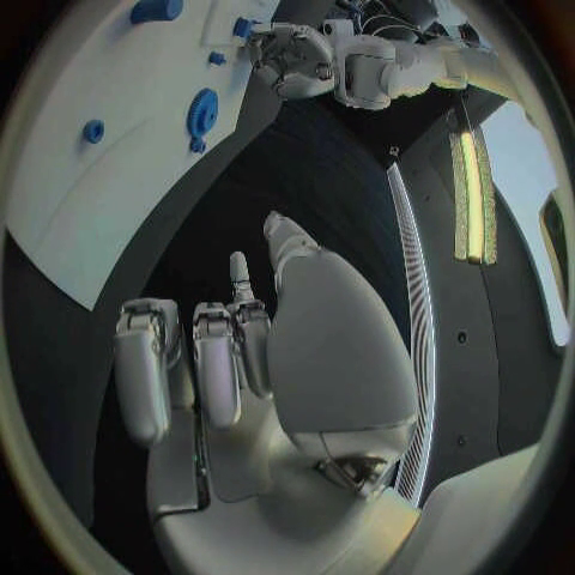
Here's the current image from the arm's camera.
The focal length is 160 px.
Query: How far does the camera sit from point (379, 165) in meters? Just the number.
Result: 1.91
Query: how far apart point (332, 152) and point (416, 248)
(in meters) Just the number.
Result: 1.10
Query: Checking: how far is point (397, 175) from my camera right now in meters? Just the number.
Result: 1.76
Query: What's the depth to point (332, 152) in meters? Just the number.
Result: 1.31
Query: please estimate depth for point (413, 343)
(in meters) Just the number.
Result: 1.01
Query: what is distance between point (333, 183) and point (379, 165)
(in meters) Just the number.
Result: 1.52
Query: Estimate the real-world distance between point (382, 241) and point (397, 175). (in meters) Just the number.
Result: 1.33
